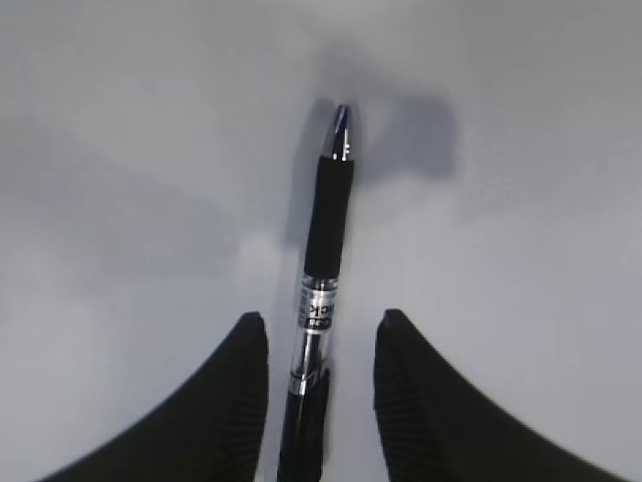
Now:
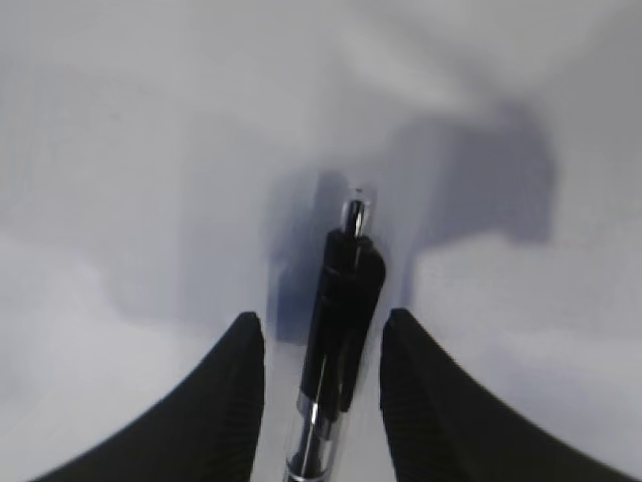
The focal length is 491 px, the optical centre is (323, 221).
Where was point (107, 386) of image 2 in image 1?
out of view
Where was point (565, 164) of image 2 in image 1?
out of view
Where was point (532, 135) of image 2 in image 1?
out of view
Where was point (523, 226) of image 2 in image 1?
out of view
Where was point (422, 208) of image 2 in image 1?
out of view
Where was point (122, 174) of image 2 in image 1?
out of view
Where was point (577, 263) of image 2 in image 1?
[0, 202]
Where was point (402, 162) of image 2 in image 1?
out of view
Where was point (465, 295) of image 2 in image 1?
out of view
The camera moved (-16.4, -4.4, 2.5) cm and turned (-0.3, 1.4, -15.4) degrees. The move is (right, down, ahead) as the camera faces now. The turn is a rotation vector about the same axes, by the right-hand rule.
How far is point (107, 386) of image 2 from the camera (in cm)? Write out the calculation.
Same point in image 1: out of view, so can't triangulate
Depth by eye ≈ 14.0 cm
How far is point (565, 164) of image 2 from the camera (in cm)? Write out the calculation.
Same point in image 1: out of view, so can't triangulate
Depth by eye ≈ 12.0 cm
